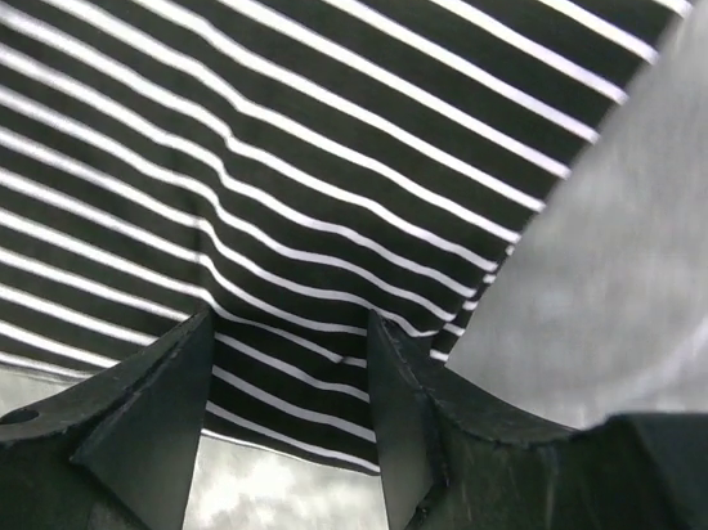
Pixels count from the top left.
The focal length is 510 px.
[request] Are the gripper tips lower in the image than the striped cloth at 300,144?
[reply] yes
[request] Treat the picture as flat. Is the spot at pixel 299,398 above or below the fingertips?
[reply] below
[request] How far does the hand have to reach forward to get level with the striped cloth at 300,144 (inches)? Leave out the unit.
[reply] 1.2
